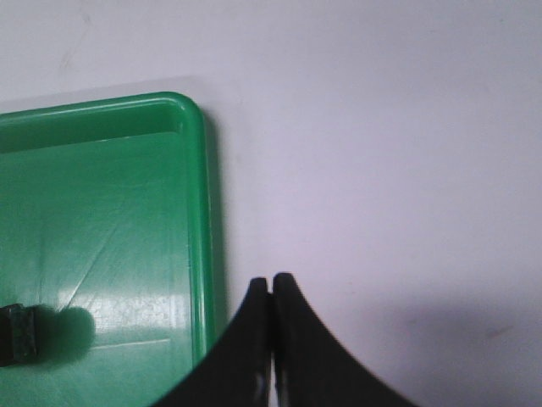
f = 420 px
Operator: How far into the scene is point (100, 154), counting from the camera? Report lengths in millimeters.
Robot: The camera is 321mm from point (100, 154).
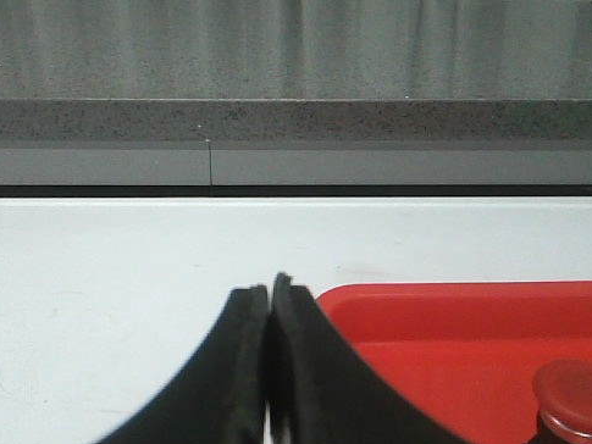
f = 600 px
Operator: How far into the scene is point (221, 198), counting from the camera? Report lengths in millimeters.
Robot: The camera is 565mm from point (221, 198).
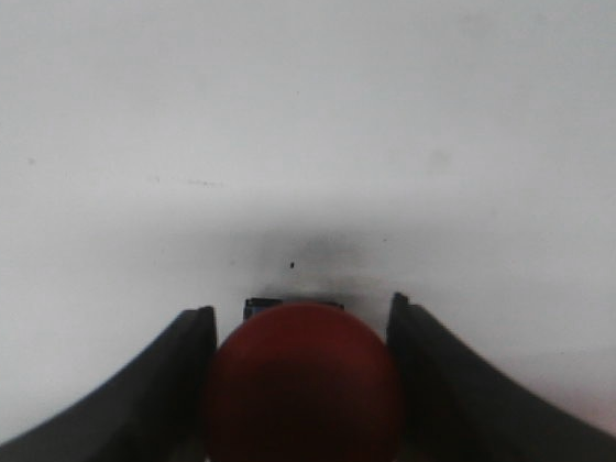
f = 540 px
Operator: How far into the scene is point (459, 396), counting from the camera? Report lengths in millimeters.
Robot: The camera is 82mm from point (459, 396).
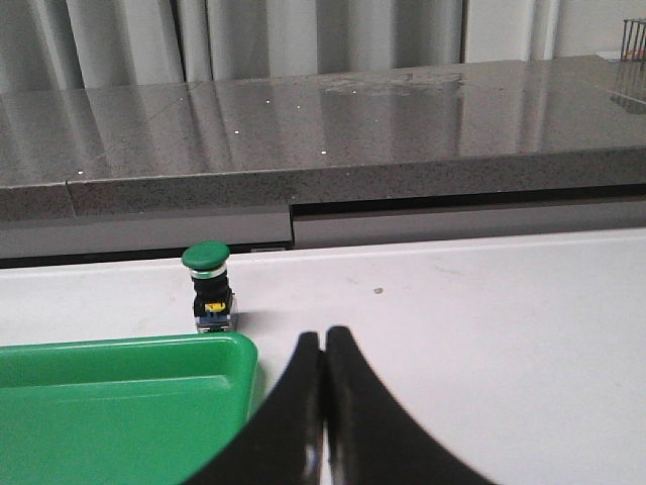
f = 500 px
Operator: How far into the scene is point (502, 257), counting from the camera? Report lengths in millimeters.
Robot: The camera is 524mm from point (502, 257).
